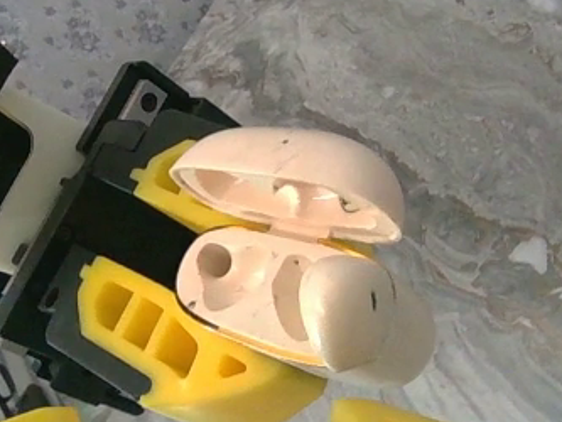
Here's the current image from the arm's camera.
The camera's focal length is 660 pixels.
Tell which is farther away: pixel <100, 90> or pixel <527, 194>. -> pixel <100, 90>
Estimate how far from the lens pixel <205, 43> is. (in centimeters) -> 73.5
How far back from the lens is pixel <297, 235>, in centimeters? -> 12.9
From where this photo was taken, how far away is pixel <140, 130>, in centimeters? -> 16.7
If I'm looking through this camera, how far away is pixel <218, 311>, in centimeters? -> 12.4
